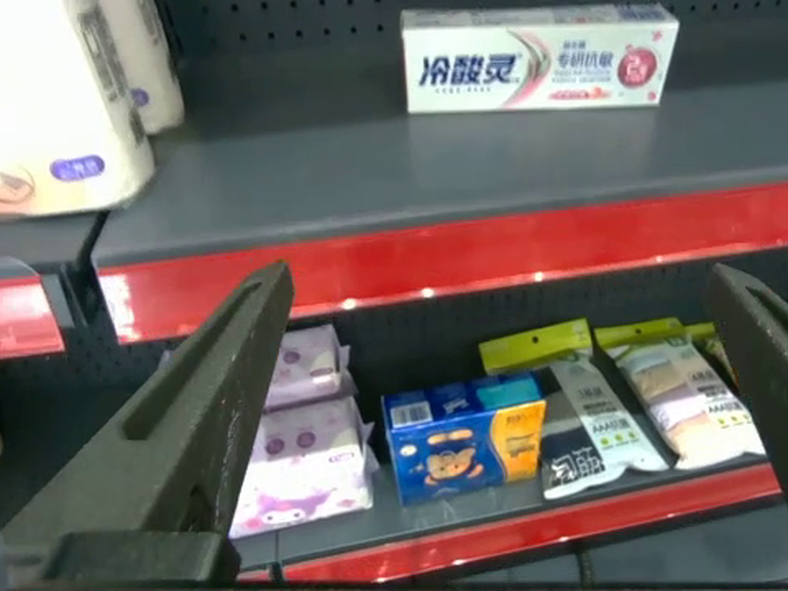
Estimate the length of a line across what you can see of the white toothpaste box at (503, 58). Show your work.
Real size ≈ 19.1 cm
Edges: (406, 61), (671, 54)
Size in pixels = √((671 − 406)² + (61 − 54)²) = 265 px
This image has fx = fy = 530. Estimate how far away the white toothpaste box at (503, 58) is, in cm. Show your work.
Distance = focal length × real size ÷ size in pixels = 530 × 19.1 ÷ 265 = 38.2 cm
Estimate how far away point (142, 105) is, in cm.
36.7
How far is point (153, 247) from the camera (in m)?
0.285
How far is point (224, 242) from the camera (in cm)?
28.7
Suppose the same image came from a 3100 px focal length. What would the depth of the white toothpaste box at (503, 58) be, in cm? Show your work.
Distance = focal length × real size ÷ size in pixels = 3100 × 19.1 ÷ 265 = 223.4 cm
